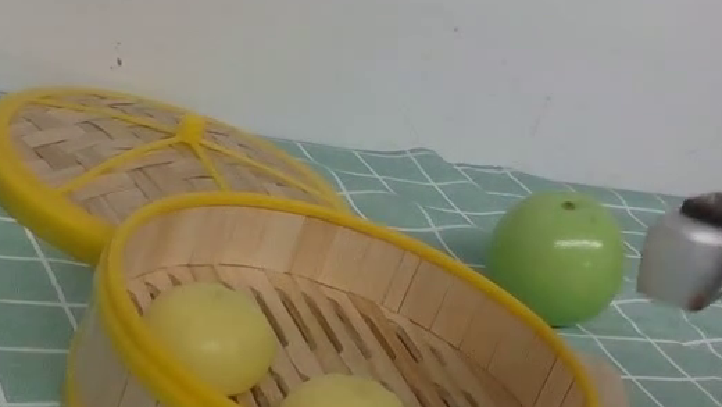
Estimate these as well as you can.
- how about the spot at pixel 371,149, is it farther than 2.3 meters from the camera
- no
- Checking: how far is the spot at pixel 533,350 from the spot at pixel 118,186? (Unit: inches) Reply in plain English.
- The Euclidean distance from the spot at pixel 533,350 to the spot at pixel 118,186 measures 9.3 inches.
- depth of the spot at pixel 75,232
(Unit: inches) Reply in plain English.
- The camera sees the spot at pixel 75,232 at a depth of 24.3 inches.
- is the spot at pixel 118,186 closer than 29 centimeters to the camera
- no
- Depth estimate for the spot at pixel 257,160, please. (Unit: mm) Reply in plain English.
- Looking through the camera, the spot at pixel 257,160 is about 780 millimeters away.
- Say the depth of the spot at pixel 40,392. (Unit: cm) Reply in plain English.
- The z-distance from the camera to the spot at pixel 40,392 is 50.4 centimeters.
